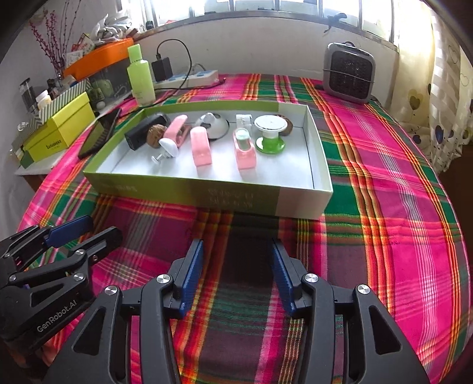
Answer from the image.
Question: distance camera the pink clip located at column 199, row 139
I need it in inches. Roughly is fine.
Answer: 7

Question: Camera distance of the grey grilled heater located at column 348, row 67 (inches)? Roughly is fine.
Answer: 10

